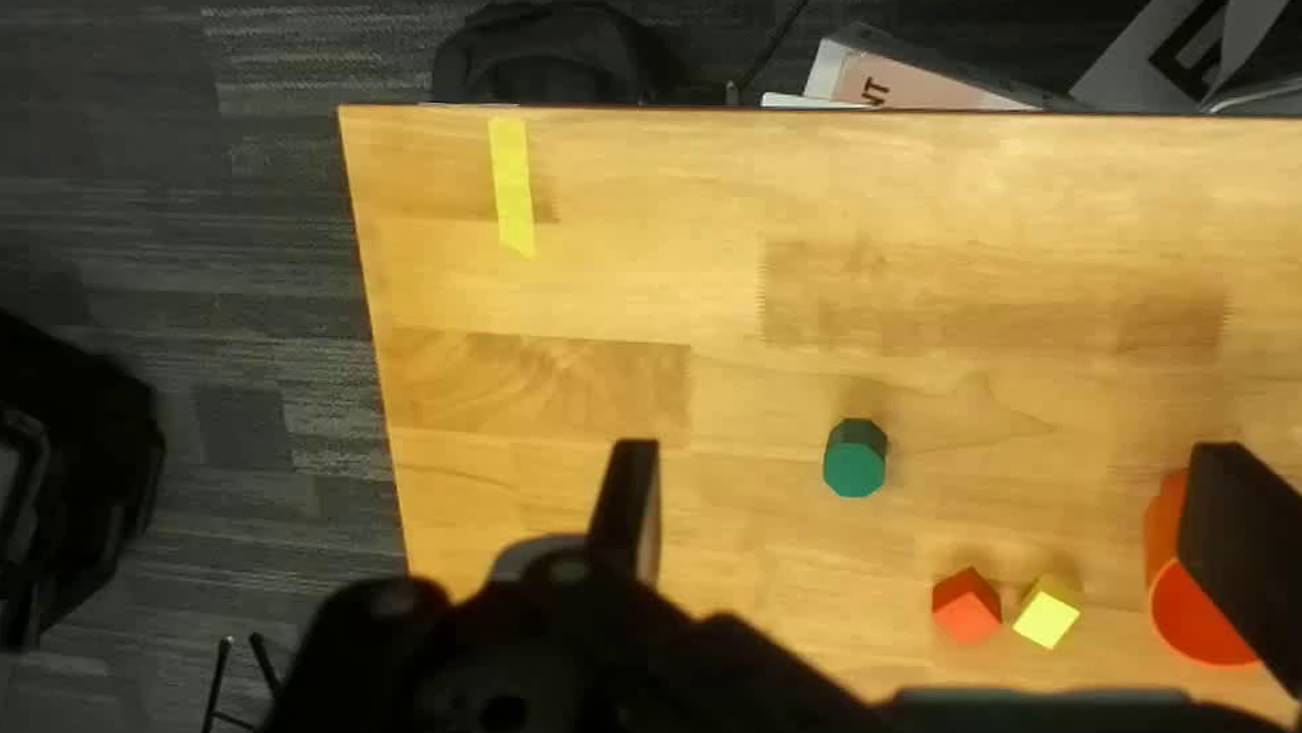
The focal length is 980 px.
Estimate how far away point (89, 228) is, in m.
1.629
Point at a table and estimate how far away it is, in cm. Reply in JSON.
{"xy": [998, 303], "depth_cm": 58.4}
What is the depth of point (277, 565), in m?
1.799
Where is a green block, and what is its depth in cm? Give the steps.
Position in the image: (854, 464)
Edges: (855, 419), (855, 497)
Size in pixels = 497 - 419 = 78 px
Actual size ≈ 4.9 cm
Depth = focal length × actual size / size in pixels = 980 × 4.9 / 78 = 61.6 cm
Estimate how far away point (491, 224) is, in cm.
63.4
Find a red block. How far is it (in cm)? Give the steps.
Position in the image: (966, 605)
Edges: (949, 577), (981, 641)
Size in pixels = √((981 - 949)² + (641 - 577)²) = 72 px
Actual size ≈ 4.5 cm
Depth = focal length × actual size / size in pixels = 980 × 4.5 / 72 = 61.2 cm
